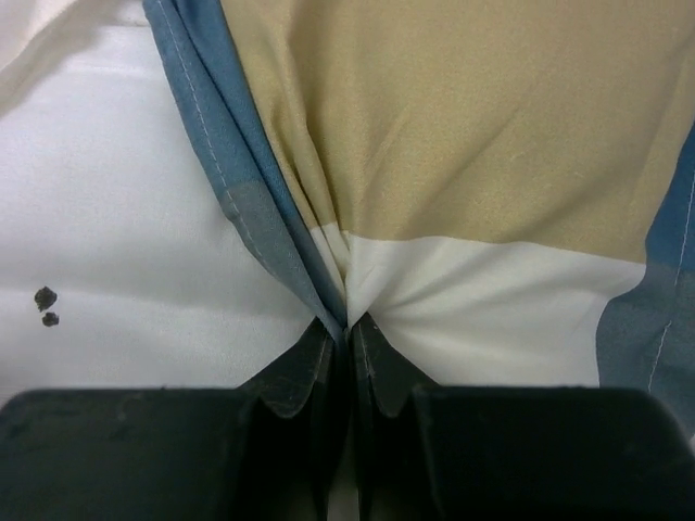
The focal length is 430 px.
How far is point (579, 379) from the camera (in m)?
0.140
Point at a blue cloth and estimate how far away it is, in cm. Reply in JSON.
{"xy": [203, 71], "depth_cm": 14.0}
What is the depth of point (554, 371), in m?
0.141
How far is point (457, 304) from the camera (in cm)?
13.3
